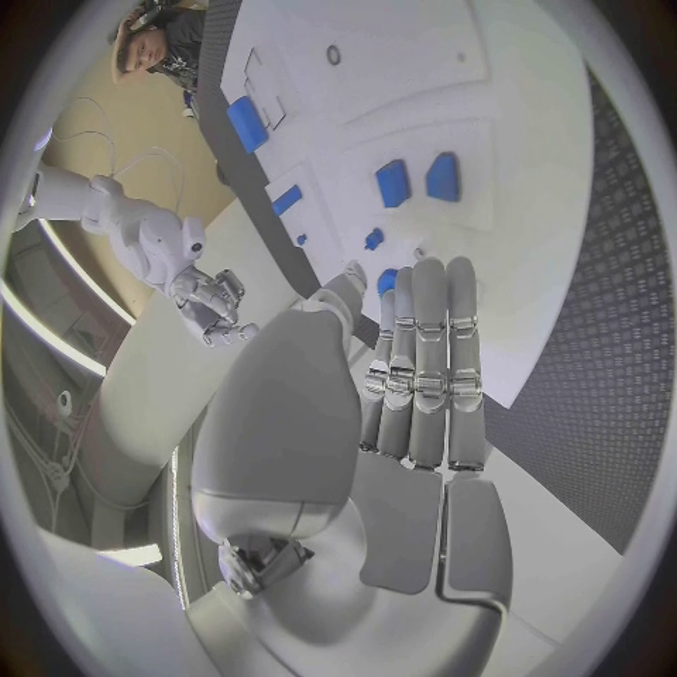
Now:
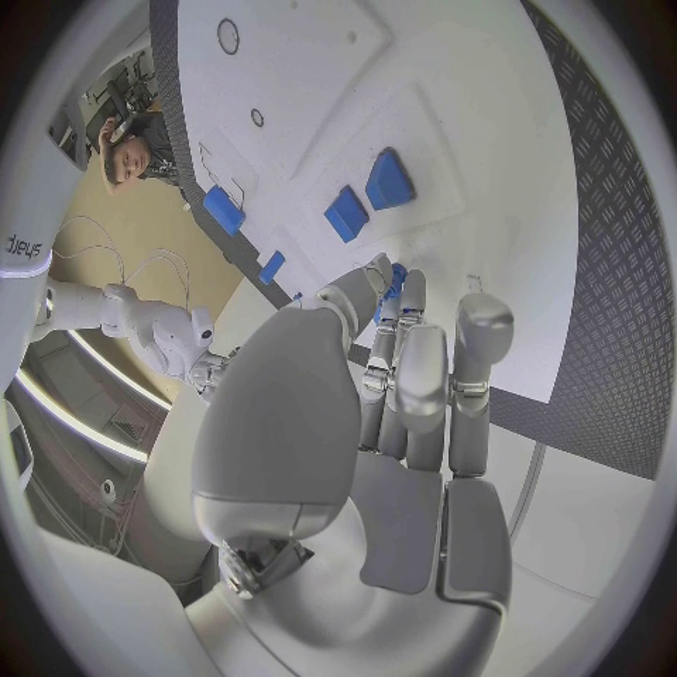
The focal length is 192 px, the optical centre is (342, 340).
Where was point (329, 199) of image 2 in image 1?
[377, 162]
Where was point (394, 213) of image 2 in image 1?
[436, 204]
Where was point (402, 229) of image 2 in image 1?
[436, 219]
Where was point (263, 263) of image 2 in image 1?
[274, 193]
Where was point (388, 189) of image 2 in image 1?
[439, 183]
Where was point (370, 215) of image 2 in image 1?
[413, 194]
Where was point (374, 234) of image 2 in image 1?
[413, 212]
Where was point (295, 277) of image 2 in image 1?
[305, 219]
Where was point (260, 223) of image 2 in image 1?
[283, 152]
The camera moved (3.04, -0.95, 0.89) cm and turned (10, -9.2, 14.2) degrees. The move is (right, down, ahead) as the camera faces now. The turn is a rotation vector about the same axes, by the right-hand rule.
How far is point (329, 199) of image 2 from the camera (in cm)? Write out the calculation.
Same point in image 1: (377, 162)
Lens distortion: too large to triangulate
Depth by eye ≈ 12.3 cm
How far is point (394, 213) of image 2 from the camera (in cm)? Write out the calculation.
Same point in image 1: (436, 204)
Lens distortion: too large to triangulate
Depth by eye ≈ 10.1 cm
